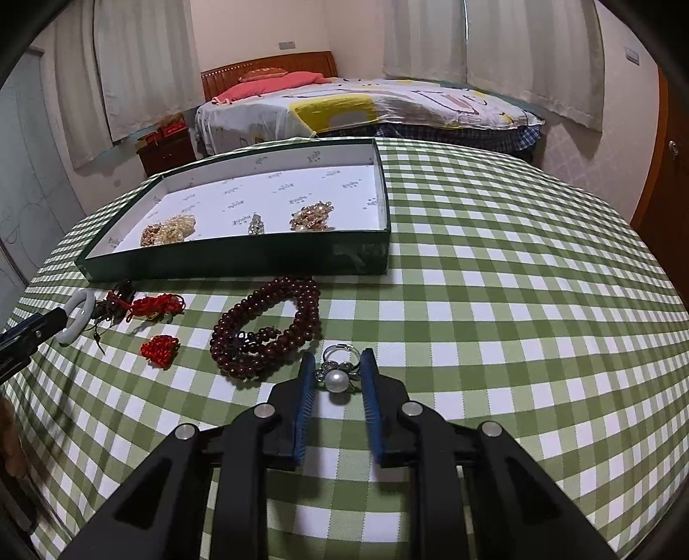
[INFO] straight-line distance the spot at pixel column 388, row 273 to the spot at pixel column 266, row 300 (mm): 80
[INFO] camera-nearest of the spot at pixel column 241, row 149 and the spot at pixel column 266, row 300: spot at pixel column 266, row 300
[INFO] less depth (the spot at pixel column 245, row 404 vs the spot at pixel column 180, row 305): spot at pixel column 245, row 404
[INFO] farther object (the spot at pixel column 369, row 485 | the spot at pixel column 151, row 356): spot at pixel column 151, row 356
[INFO] distance camera to the spot at pixel column 388, row 273 (mm): 171
